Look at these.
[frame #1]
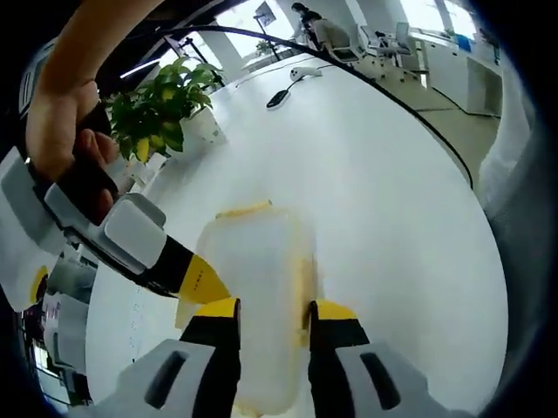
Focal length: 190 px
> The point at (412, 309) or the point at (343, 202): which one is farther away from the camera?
The point at (343, 202)
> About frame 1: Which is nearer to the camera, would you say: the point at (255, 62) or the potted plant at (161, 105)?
The potted plant at (161, 105)
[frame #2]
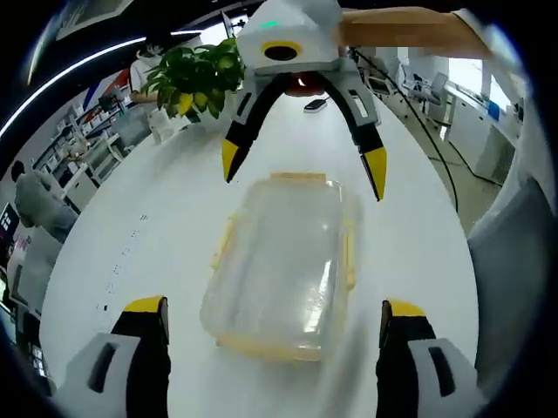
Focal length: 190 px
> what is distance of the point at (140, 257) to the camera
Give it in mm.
259 millimetres
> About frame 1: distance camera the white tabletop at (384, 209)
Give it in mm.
189 millimetres
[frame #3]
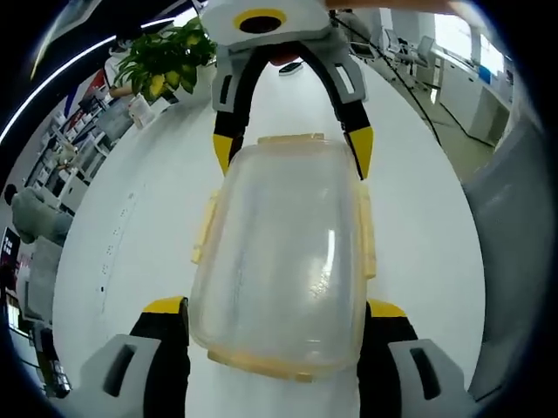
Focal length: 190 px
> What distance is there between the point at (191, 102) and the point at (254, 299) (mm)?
611 millimetres
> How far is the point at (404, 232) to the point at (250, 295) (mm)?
169 millimetres
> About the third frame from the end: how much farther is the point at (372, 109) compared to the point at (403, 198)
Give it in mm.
114 millimetres
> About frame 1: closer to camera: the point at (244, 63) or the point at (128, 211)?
The point at (128, 211)
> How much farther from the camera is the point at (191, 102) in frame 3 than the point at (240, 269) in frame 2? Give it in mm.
251 millimetres
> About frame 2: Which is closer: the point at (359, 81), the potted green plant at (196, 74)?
The point at (359, 81)
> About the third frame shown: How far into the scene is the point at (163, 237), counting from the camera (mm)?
234 millimetres
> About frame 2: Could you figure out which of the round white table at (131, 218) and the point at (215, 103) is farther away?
The point at (215, 103)
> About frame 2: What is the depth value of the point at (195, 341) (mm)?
165 millimetres
